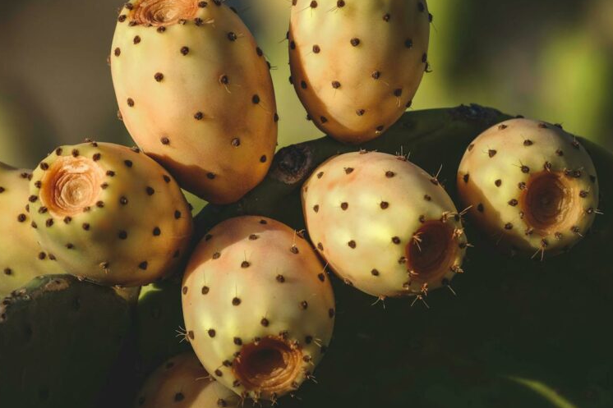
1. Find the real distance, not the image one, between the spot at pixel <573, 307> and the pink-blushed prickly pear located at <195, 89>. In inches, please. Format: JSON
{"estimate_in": 6.4}
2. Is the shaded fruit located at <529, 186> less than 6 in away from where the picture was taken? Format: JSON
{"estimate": false}
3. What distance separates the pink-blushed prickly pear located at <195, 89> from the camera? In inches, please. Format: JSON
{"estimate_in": 15.5}
